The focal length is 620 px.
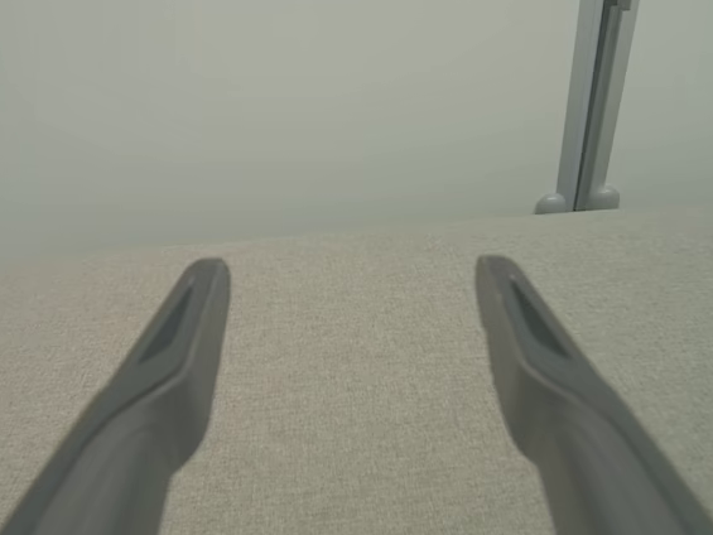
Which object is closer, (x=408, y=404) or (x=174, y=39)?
(x=408, y=404)

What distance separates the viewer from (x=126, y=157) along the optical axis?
2.374 feet

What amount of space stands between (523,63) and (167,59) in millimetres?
410

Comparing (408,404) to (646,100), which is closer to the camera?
(408,404)

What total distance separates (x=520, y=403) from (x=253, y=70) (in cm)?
66.4

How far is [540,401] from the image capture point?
3.23 inches

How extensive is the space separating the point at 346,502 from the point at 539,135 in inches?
23.89

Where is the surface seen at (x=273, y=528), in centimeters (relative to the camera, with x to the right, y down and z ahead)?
(-3.5, 10.9, 26.7)

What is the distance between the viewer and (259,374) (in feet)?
1.138

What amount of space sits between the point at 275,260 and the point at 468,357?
174 mm

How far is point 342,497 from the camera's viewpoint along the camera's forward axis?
27.6 cm

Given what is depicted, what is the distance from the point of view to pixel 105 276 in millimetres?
456

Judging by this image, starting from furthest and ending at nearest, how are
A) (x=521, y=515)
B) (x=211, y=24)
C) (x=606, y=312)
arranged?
(x=211, y=24), (x=606, y=312), (x=521, y=515)

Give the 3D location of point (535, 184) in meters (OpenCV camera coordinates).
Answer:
(0.235, -0.110, 0.800)

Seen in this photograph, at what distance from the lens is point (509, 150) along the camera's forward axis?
2.529 feet

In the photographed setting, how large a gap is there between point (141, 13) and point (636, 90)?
592 millimetres

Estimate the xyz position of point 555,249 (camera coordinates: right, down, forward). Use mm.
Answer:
(146, -14, 449)

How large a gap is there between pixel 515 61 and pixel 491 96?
0.049 metres

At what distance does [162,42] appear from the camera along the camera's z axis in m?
0.662

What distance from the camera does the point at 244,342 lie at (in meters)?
0.372

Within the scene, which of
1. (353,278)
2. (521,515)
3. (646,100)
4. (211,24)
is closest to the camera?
(521,515)

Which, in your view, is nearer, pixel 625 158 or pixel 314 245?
pixel 314 245

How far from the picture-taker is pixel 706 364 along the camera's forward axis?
1.083ft
